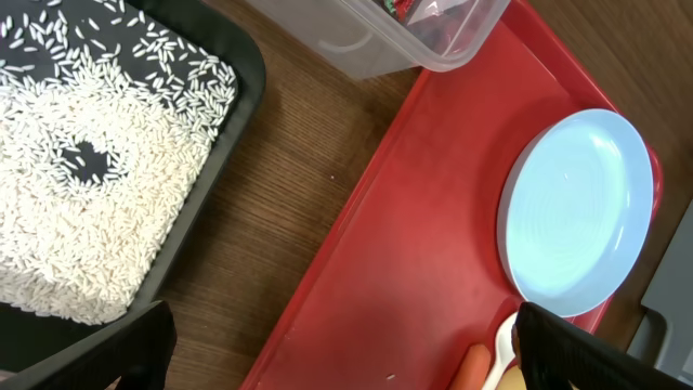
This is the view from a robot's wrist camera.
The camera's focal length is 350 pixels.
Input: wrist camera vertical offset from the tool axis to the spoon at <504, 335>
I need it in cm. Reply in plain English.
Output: For the arm to point straight at the spoon at <504, 335>, its up/down shift in the gripper's own frame is 17.2 centimetres down.
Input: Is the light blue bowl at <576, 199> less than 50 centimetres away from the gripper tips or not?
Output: Yes.
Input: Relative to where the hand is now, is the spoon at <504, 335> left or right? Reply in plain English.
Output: The lateral correction needed for the spoon at <504, 335> is to the right.
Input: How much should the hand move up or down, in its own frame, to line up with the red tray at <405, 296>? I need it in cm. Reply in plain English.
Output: For the arm to point straight at the red tray at <405, 296>, its up/down shift in the gripper's own frame is 11.7 centimetres down.
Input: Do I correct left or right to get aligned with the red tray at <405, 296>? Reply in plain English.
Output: Relative to the end effector, the red tray at <405, 296> falls on the right.
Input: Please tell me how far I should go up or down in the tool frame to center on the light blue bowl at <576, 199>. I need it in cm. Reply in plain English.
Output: In gripper coordinates, the vertical correction needed to align with the light blue bowl at <576, 199> is 7.4 centimetres down.
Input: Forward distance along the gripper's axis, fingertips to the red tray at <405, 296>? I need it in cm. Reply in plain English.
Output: To be level with the red tray at <405, 296>, the gripper must still advance 14.0 centimetres.
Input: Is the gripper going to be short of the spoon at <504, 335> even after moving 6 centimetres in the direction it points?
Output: Yes.
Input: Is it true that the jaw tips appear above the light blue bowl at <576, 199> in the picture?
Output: No.
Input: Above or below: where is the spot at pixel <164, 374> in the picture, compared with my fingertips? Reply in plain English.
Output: In the picture, the spot at pixel <164, 374> is below the fingertips.
